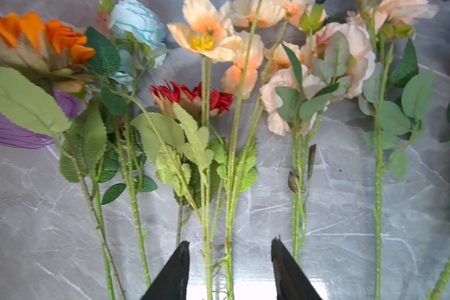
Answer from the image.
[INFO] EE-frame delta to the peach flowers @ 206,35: 2.6 centimetres to the left; 9.8 centimetres up; 13.8 centimetres forward
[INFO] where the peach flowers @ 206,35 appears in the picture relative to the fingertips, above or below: above
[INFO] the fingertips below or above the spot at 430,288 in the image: above
